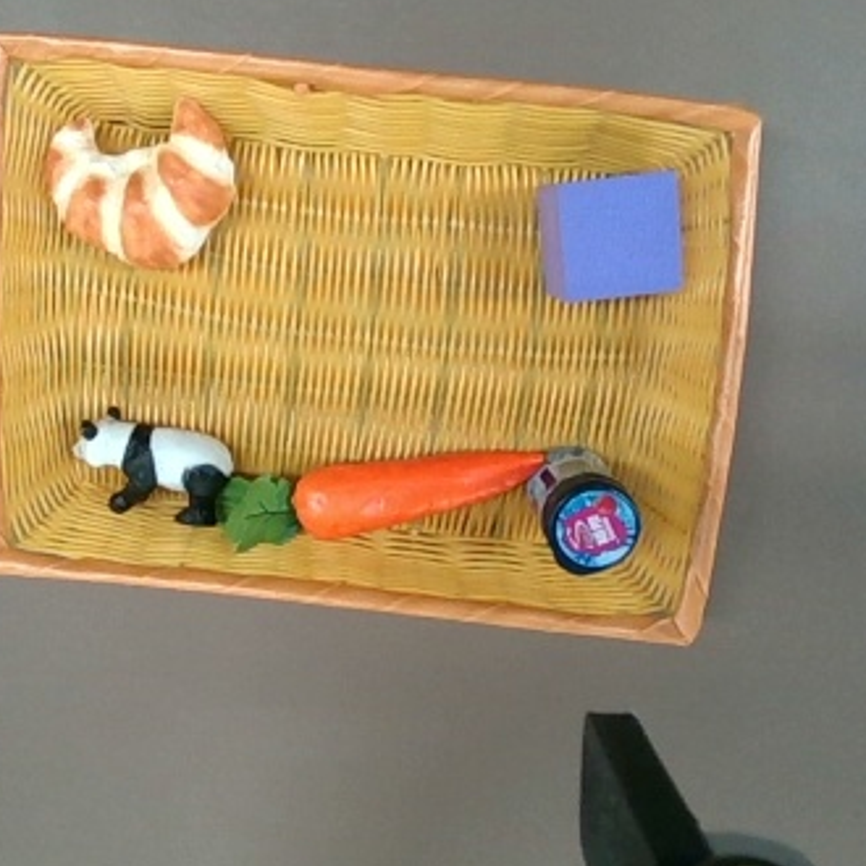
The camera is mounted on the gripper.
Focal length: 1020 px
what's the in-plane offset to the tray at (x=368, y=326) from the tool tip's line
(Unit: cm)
Right by 2.2 cm, up by 6.1 cm

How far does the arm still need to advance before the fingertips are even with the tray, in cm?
42.8 cm

